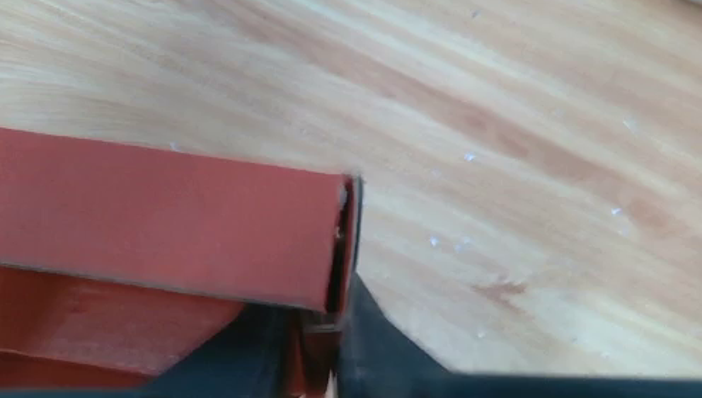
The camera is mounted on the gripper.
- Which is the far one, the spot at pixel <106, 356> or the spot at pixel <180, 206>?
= spot at pixel <106, 356>
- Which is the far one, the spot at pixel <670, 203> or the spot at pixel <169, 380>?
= spot at pixel <670, 203>
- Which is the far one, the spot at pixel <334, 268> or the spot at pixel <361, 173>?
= spot at pixel <361, 173>
